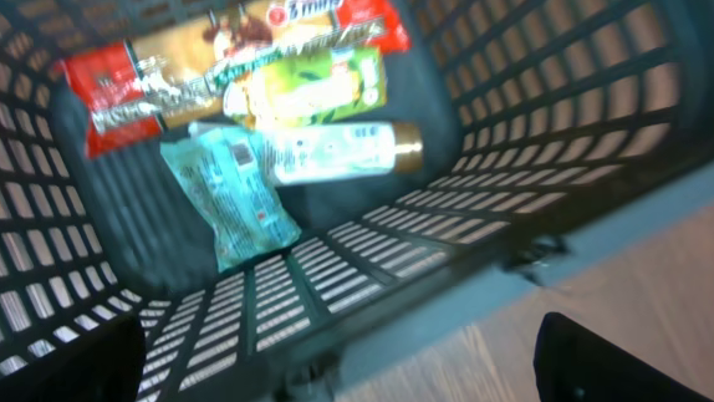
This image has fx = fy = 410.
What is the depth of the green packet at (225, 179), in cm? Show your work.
True size: about 11.0 cm
Edges: (205, 132), (257, 254)
Size in pixels = sqrt((257 - 205)^2 + (254 - 132)^2) = 133 px
Distance from the camera = focal length * true size / size in pixels = 410 * 11.0 / 133 = 33.9 cm
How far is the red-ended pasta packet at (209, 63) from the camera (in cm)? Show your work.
True size: about 27.9 cm
Edges: (87, 106), (388, 2)
Size in pixels = sqrt((388 - 87)^2 + (106 - 2)^2) = 318 px
Distance from the camera = focal length * true size / size in pixels = 410 * 27.9 / 318 = 36.0 cm
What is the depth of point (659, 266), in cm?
48.3
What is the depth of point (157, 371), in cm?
19.0
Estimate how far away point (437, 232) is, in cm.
22.1
